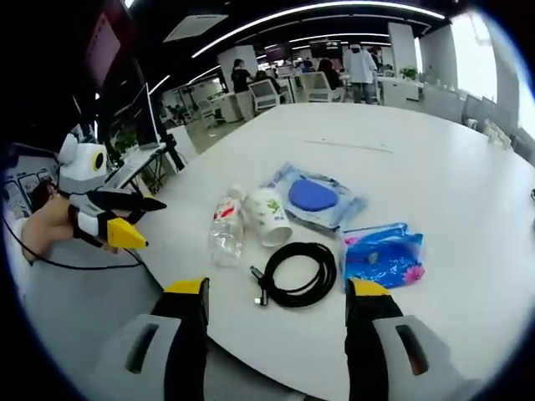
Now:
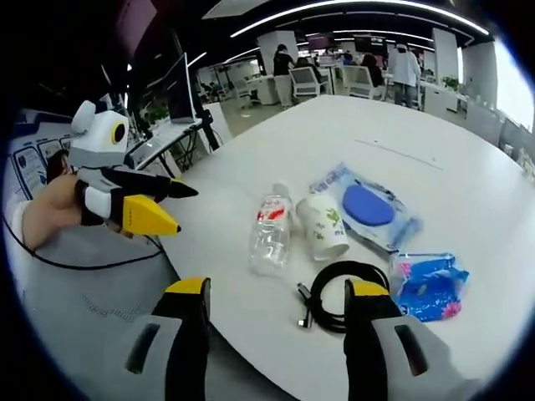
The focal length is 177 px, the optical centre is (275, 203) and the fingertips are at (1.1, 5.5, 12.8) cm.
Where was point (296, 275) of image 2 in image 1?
[251, 262]
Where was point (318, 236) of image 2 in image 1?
[260, 223]
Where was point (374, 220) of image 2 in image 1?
[318, 205]
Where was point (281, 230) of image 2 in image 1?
[232, 224]
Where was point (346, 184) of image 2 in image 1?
[292, 180]
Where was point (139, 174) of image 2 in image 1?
[117, 192]
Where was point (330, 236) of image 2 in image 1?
[270, 221]
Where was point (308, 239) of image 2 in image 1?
[255, 229]
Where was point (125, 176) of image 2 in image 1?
[107, 196]
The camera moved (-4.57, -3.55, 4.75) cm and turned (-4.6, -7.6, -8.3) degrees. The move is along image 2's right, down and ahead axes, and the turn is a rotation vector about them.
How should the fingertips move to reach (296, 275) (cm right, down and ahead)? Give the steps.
In image 1: (251, 262)
Lens distortion: too large to triangulate
Estimated depth ≈ 24.4 cm
Right of the camera ≈ 3.1 cm
Down from the camera ≈ 10.6 cm
Offset = (right, down, depth) - fingertips = (3.1, 10.6, 24.4) - (1.1, 5.5, 12.8) = (2.0, 5.1, 11.6) cm
Between the fingers? no
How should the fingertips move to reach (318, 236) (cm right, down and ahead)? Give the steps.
In image 1: (260, 223)
Lens distortion: small
With the camera's turn undone = (260, 223) rotated by (4.6, 7.6, 8.3) degrees = (282, 208)
Parallax in x = 282 - 318 = -36 px
Pixels from centre = 282 - 275 = 7 px
Depth = (focal length · move right - pixels from centre · move ahead) / parallax = (177 · (-4.57) - 7 · 4.75) / (-36) = (-808.89 - 33.25) / (-36) = -842.14 / (-36) = 23.4 cm
Right of the camera ≈ 5.9 cm
Down from the camera ≈ 4.6 cm
Offset = (right, down, depth) - fingertips = (5.9, 4.6, 23.4) - (1.1, 5.5, 12.8) = (4.8, -0.9, 10.6) cm
Between the fingers? no
